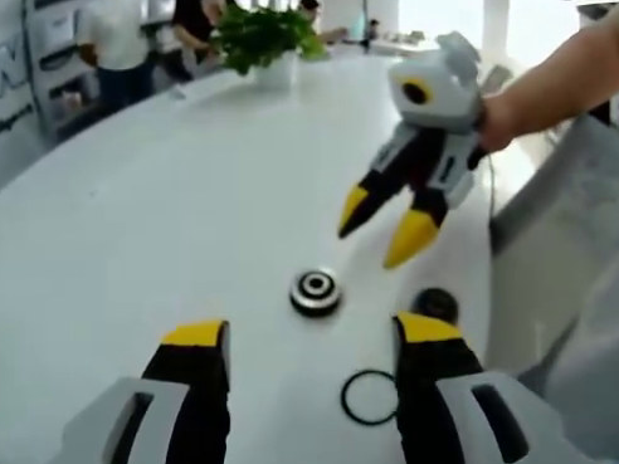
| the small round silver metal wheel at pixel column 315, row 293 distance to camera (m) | 0.202 |
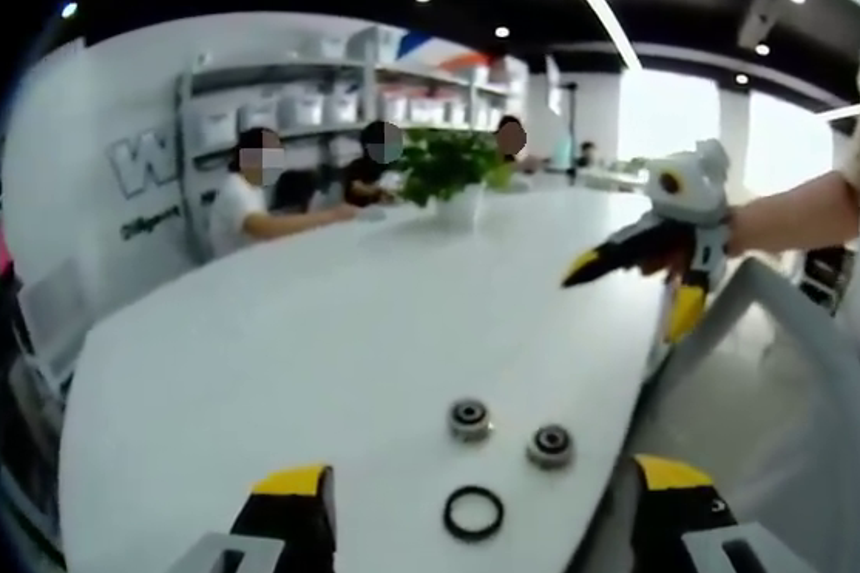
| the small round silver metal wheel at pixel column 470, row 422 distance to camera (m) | 0.288 |
